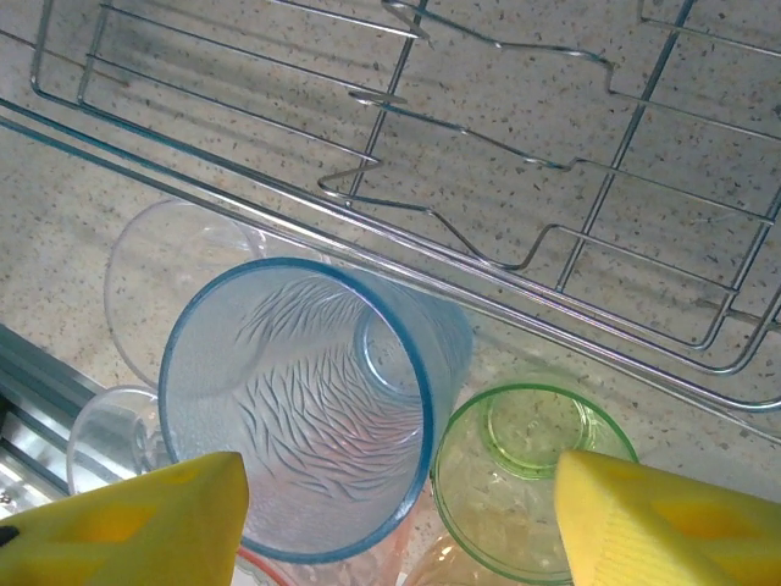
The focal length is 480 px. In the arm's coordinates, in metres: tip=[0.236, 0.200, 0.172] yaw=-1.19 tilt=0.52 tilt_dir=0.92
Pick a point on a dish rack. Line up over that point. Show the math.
Dish rack: at (161, 55)
Where the gripper would land: (429, 435)
Offset right in the image ≈ -0.201 m
Offset up in the image ≈ 0.186 m
Image right, in the arm's axes = (cos(yaw), sin(yaw)) = (cos(-1.19), sin(-1.19)) = (0.372, -0.928)
Image up, in the arm's axes = (-sin(yaw), cos(yaw)) = (0.928, 0.372)
Move = offset right × image right + offset up × image up = -0.201 × (0.372, -0.928) + 0.186 × (0.928, 0.372) = (0.098, 0.256) m
Goal = tip + move = (0.236, 0.200) + (0.098, 0.256) = (0.334, 0.456) m
Distance to move = √(0.098² + 0.256²) = 0.274 m
Already lined up (within 0.02 m)? 0.274 ≥ 0.02, so no
